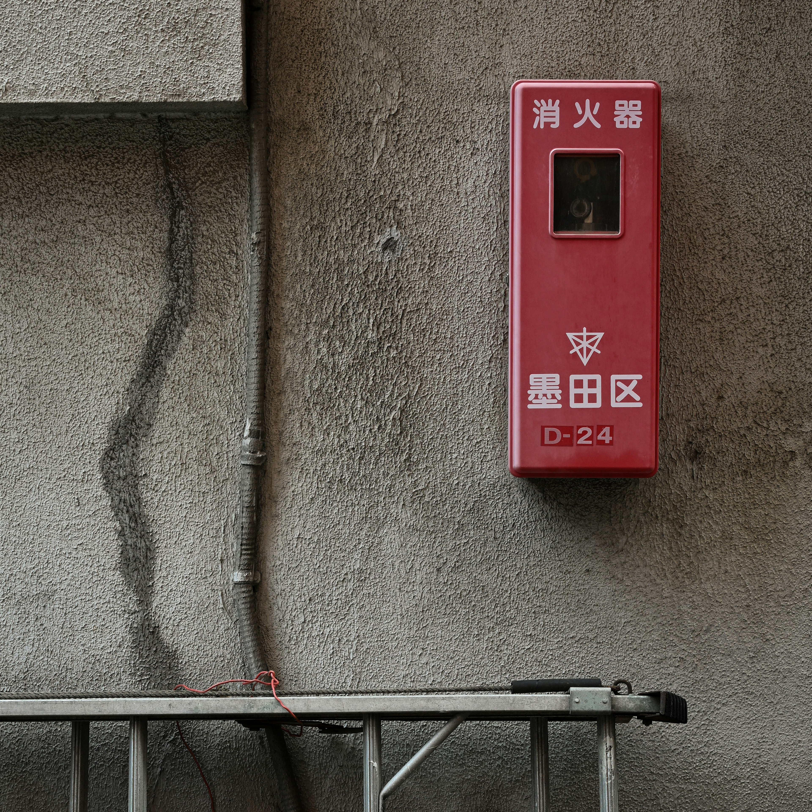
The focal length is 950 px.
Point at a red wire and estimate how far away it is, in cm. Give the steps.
Location: (253, 684)
Opposite edges: (176, 685), (303, 726)
Apparent size = sqrt((303 - 176)**2 + (726 - 685)**2) = 133 px
Actual size ~ 20.0 cm
Depth = focal length * actual size / apparent size = 950 * 20.0 / 133 = 142.9 cm
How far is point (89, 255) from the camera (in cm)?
153.4
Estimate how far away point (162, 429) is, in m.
1.52
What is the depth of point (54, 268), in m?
1.54
